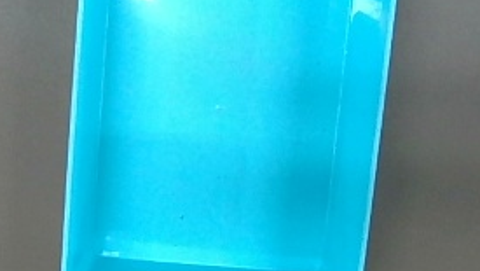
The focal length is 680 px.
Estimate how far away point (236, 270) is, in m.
0.641
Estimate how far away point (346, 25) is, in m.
0.620
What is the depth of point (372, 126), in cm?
54.2
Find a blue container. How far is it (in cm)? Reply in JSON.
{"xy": [227, 130], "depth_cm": 63.0}
